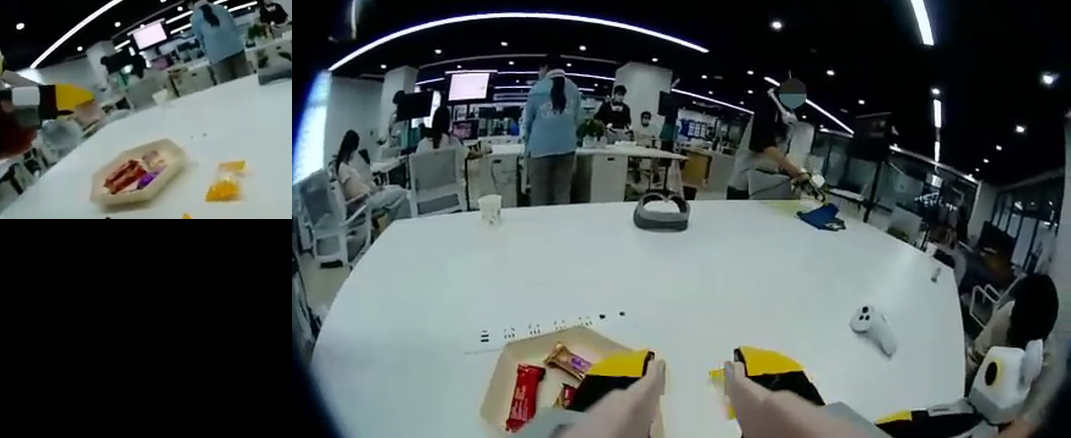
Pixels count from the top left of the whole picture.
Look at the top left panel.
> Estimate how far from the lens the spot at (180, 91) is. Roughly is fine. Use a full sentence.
From where the picture was taken, the spot at (180, 91) is about 281 centimeters away.
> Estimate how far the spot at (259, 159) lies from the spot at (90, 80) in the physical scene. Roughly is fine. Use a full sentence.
The 3D distance between the spot at (90, 80) and the spot at (259, 159) comes to 542 centimeters.
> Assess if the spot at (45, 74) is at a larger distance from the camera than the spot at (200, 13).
yep
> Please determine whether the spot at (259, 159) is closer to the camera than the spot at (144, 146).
yep
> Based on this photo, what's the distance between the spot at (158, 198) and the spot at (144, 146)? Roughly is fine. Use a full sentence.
Going straight from the spot at (158, 198) to the spot at (144, 146) covers 19 centimeters.
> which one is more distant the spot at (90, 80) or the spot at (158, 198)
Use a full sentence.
Given the spot at (90, 80) and the spot at (158, 198), the farther one from the lens is the spot at (90, 80).
